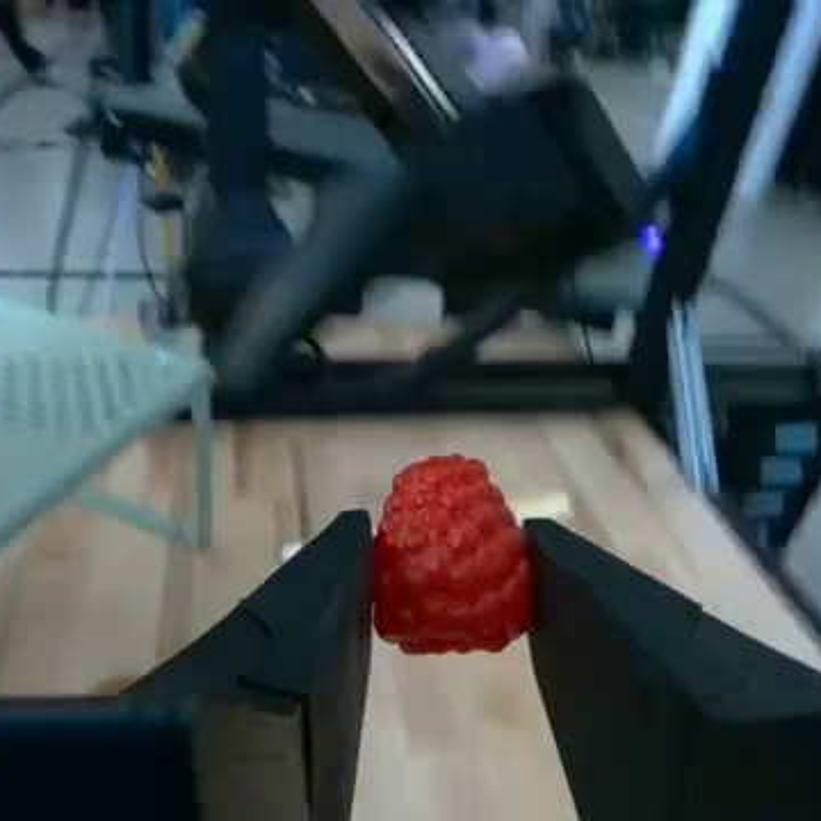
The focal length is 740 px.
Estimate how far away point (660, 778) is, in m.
0.06
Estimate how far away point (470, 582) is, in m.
0.09
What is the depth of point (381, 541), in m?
0.10
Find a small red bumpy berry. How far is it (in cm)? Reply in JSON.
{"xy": [448, 555], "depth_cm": 9.2}
